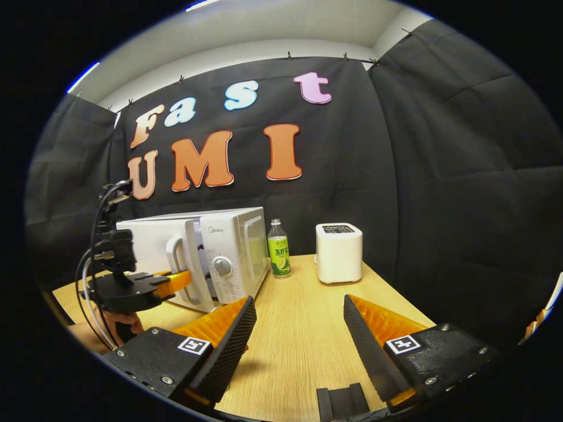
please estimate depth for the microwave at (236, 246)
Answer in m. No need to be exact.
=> About 0.37 m
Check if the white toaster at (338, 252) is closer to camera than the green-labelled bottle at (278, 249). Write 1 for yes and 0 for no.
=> 1
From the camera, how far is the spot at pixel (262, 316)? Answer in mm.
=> About 350 mm
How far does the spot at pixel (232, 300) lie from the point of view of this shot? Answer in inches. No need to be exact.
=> About 15 in
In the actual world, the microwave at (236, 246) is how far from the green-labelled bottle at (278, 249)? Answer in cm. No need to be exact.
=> About 22 cm
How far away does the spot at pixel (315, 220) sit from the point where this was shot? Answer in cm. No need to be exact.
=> About 81 cm
